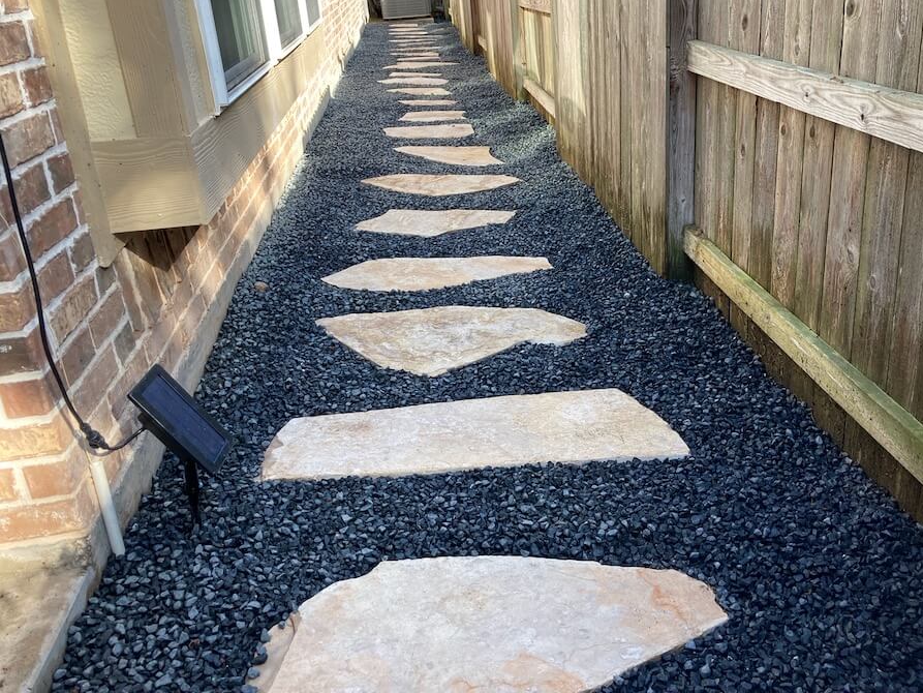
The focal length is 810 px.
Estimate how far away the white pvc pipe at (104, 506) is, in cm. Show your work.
Edges: (94, 454), (120, 556)
Real size ≈ 22.3 cm
Apparent size = √((120 - 94)² + (556 - 454)²) = 105 px
Depth = focal length × real size / apparent size = 810 × 22.3 / 105 = 172.0 cm
